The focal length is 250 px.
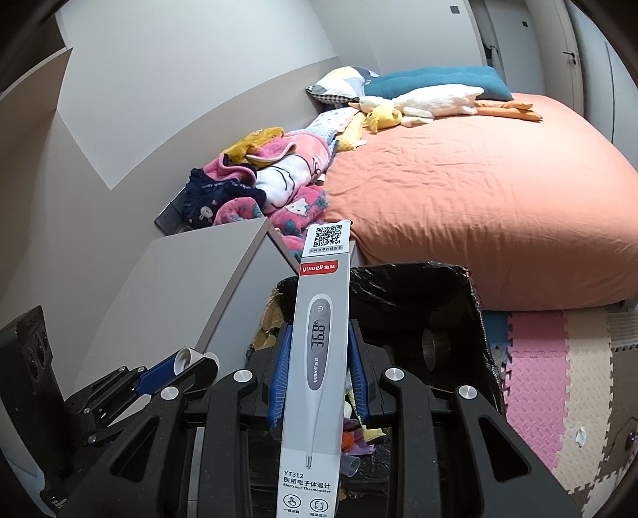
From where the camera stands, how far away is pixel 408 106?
3.584 ft

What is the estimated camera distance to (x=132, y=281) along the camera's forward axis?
0.515m

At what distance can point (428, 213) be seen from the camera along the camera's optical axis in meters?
0.668

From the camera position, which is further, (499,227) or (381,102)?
(381,102)

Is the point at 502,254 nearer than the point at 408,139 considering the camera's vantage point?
Yes

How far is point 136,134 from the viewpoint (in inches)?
20.59

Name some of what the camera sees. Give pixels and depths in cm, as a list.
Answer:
- tall grey-and-white cardboard thermometer box (319, 351): 10.2 cm

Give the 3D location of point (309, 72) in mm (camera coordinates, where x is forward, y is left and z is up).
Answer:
(1409, 78, 1477)

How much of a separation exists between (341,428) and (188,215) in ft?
2.507

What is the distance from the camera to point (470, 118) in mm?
920

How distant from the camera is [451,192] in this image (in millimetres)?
676

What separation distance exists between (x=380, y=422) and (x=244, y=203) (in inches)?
23.31

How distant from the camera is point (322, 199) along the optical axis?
774 millimetres

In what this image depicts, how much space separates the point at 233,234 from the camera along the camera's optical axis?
407 millimetres

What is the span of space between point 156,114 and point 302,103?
1.065 m

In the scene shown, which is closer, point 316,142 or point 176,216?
point 176,216

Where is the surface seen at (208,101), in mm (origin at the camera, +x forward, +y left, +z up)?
(747, 454, 682)

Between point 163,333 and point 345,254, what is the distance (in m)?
0.339
